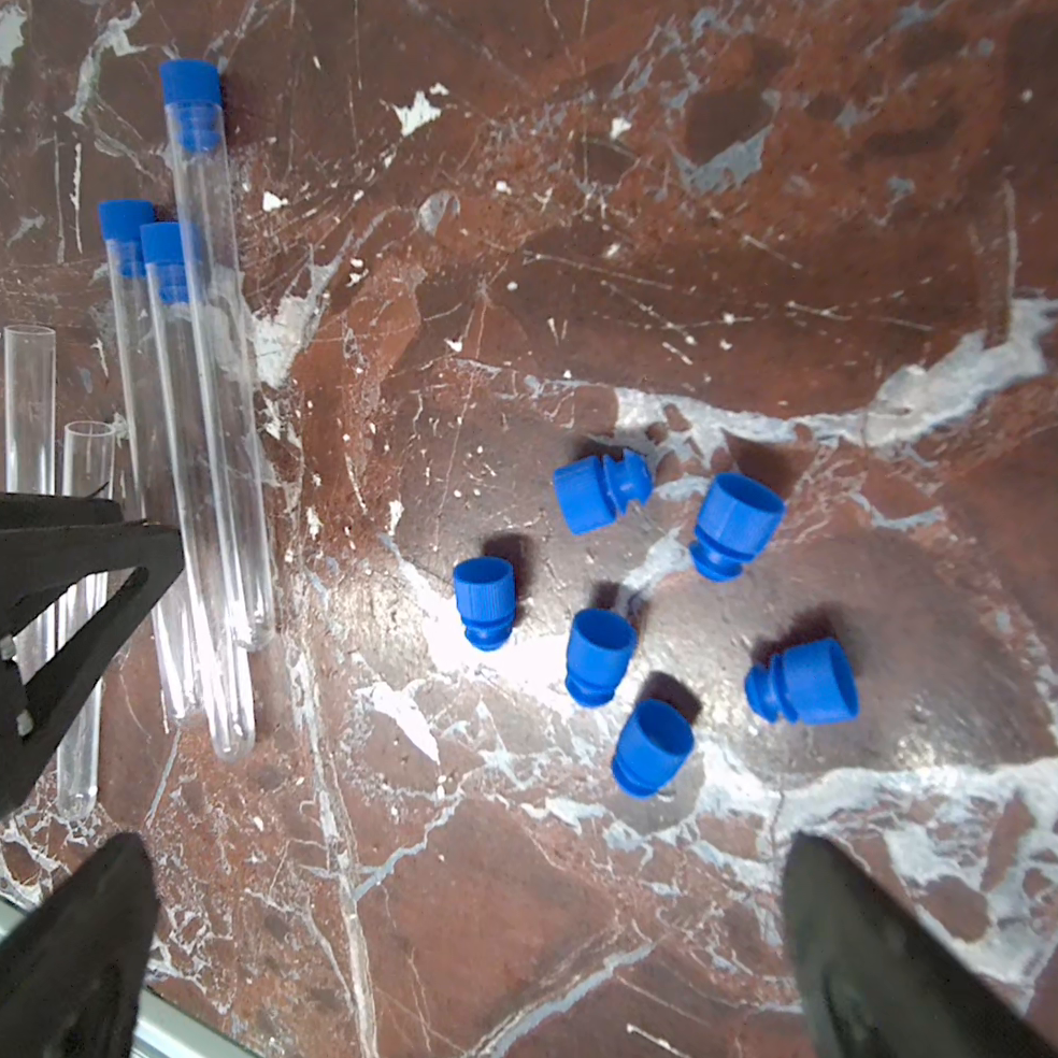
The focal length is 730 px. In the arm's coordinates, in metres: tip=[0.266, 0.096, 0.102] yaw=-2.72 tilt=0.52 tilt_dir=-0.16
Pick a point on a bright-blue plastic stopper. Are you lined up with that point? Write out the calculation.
Bright-blue plastic stopper: at (604, 638)
Spot straight below the gripper: (632, 600)
Offset right in the picture ≈ -0.003 m
Offset up in the picture ≈ -0.005 m
Picture right, in the arm's axes = (cos(yaw), sin(yaw)) = (cos(-2.72), sin(-2.72)) = (-0.912, -0.409)
Picture up, in the arm's axes = (-sin(yaw), cos(yaw)) = (0.409, -0.912)
Move = offset right · picture right + offset up · picture up = -0.003 · (-0.912, -0.409) + (-0.005) · (0.409, -0.912) = (0.001, 0.006) m
Goal = tip + move = (0.266, 0.096) + (0.001, 0.006) = (0.267, 0.102) m
Length of the move = √(0.001² + 0.006²) = 0.006 m
Lined up (within 0.02 m)? 0.006 < 0.02, so yes
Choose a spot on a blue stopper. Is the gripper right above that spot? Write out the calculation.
Blue stopper: at (740, 508)
Spot straight below the gripper: (632, 600)
Offset right in the picture ≈ 0.025 m
Offset up in the picture ≈ 0.028 m
Picture right, in the arm's axes = (cos(yaw), sin(yaw)) = (cos(-2.72), sin(-2.72)) = (-0.912, -0.409)
Picture up, in the arm's axes = (-sin(yaw), cos(yaw)) = (0.409, -0.912)
Move = offset right · picture right + offset up · picture up = 0.025 · (-0.912, -0.409) + 0.028 · (0.409, -0.912) = (-0.011, -0.036) m
Goal = tip + move = (0.266, 0.096) + (-0.011, -0.036) = (0.255, 0.060) m
Length of the move = √((-0.011)² + (-0.036)²) = 0.038 m
Lined up (within 0.02 m)? 0.038 ≥ 0.02, so no
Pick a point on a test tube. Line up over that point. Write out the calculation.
Test tube: at (188, 77)
Spot straight below the gripper: (632, 600)
Offset right in the picture ≈ -0.121 m
Offset up in the picture ≈ 0.123 m
Picture right, in the arm's axes = (cos(yaw), sin(yaw)) = (cos(-2.72), sin(-2.72)) = (-0.912, -0.409)
Picture up, in the arm's axes = (-sin(yaw), cos(yaw)) = (0.409, -0.912)
Move = offset right · picture right + offset up · picture up = -0.121 · (-0.912, -0.409) + 0.123 · (0.409, -0.912) = (0.161, -0.063) m
Goal = tip + move = (0.266, 0.096) + (0.161, -0.063) = (0.427, 0.033) m
Length of the move = √(0.161² + (-0.063)²) = 0.173 m
Already lined up (within 0.02 m)? 0.173 ≥ 0.02, so no
